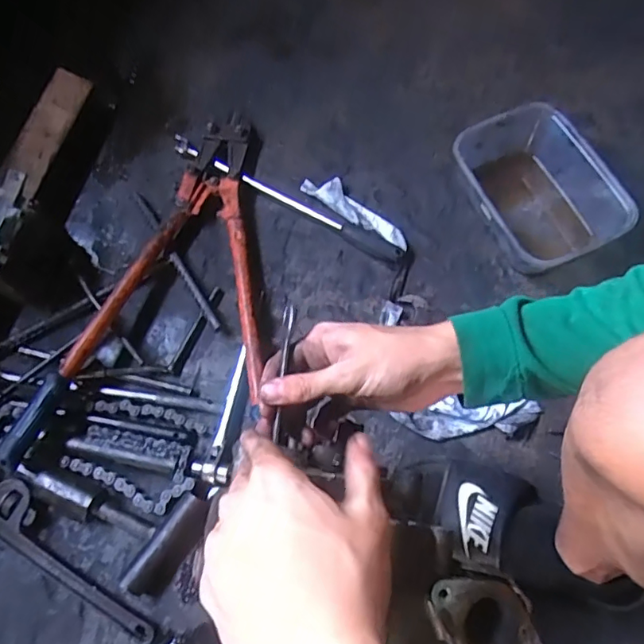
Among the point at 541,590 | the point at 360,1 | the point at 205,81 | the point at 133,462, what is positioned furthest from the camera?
the point at 360,1

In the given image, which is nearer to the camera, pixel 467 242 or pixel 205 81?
pixel 467 242

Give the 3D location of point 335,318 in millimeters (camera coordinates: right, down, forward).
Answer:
(19, -5, 762)

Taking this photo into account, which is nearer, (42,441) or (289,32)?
(42,441)

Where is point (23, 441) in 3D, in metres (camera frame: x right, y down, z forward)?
(-0.356, 0.143, 0.630)

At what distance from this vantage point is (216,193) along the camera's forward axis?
0.805 metres

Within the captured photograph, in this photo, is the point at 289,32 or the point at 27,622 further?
the point at 289,32

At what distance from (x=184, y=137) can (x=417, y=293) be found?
1.521ft

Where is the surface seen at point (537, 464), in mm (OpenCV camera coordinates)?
(271, 180, 665)

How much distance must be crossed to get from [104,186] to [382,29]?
78.7cm

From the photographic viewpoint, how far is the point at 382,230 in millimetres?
787

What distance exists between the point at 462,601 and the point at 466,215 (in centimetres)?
56.6

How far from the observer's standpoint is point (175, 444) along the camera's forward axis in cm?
66.0

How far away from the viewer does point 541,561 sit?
58.6cm

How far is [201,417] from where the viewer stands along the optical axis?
0.693 meters

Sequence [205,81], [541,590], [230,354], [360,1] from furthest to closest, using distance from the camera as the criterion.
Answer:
1. [360,1]
2. [205,81]
3. [230,354]
4. [541,590]

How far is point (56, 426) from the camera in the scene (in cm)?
69.5

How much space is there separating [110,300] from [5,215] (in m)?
0.167

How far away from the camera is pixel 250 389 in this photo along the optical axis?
2.224 feet

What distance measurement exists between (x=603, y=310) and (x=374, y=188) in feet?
1.730

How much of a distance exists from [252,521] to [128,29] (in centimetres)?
90.8

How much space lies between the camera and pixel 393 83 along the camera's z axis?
87.1 centimetres

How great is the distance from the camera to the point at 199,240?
0.798 metres
